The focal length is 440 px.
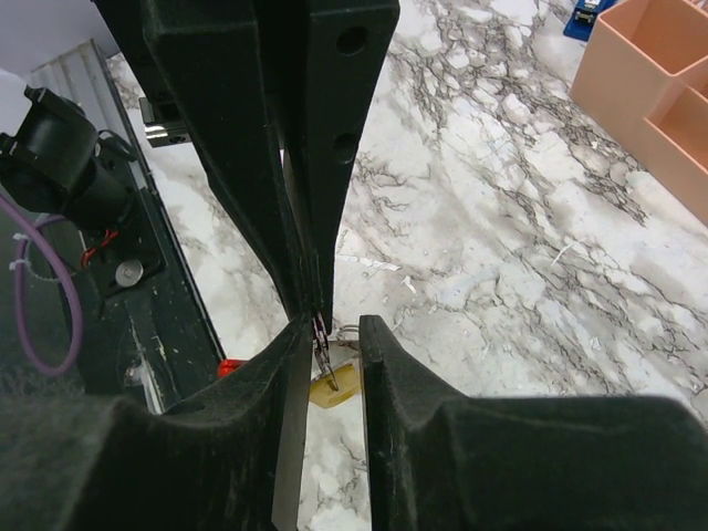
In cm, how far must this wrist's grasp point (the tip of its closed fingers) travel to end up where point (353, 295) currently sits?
24.4

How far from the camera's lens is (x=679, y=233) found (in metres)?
0.365

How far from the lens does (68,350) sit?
41.8 cm

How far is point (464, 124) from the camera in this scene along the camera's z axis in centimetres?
44.2

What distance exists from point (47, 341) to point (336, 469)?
31.4 cm

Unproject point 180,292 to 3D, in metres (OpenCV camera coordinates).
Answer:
(-0.171, 0.024, 0.424)

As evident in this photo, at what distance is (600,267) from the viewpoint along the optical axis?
1.200 ft

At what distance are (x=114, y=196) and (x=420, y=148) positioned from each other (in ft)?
1.029

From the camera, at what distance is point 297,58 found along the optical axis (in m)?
0.098

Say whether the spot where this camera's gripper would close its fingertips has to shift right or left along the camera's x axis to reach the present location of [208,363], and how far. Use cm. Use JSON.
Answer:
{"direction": "left", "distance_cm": 12.6}

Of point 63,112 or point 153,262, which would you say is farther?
point 153,262

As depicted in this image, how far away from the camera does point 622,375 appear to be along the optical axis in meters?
0.332

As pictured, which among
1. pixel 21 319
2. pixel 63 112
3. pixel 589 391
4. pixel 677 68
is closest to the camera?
pixel 589 391

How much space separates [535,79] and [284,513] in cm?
48.3

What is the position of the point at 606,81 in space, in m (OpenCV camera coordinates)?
(0.221, -0.164, 0.379)

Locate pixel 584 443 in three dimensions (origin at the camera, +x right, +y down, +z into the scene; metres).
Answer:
(0.017, 0.013, 0.032)

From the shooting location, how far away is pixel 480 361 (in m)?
0.354

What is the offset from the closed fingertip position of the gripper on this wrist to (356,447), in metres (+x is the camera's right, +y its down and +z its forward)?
(0.007, 0.124, 0.195)

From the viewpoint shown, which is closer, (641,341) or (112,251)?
(641,341)

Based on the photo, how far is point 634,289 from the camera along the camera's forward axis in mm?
354

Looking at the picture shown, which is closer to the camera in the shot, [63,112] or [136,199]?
[63,112]

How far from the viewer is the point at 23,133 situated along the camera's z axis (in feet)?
1.085

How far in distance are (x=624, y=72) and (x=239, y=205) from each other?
376 mm

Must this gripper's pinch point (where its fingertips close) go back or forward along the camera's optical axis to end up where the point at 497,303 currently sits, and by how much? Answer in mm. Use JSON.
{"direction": "forward", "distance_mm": 219}

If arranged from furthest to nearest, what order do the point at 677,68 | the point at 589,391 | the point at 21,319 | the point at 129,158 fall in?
1. the point at 129,158
2. the point at 21,319
3. the point at 677,68
4. the point at 589,391

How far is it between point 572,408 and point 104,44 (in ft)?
2.457

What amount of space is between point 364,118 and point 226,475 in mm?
93
